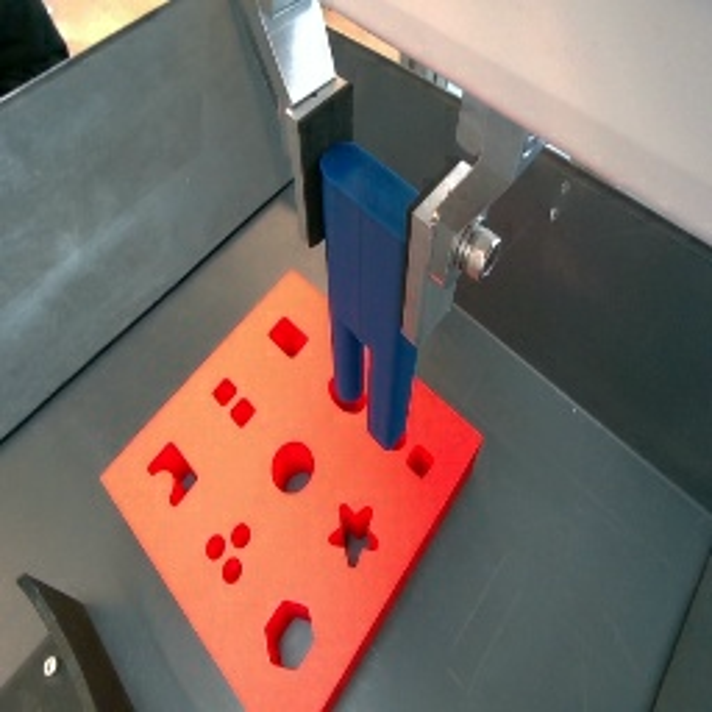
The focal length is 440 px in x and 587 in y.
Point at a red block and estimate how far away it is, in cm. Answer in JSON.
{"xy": [196, 418], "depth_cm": 37.7}
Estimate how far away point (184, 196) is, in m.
0.52
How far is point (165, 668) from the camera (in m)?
0.34
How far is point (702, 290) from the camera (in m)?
0.30
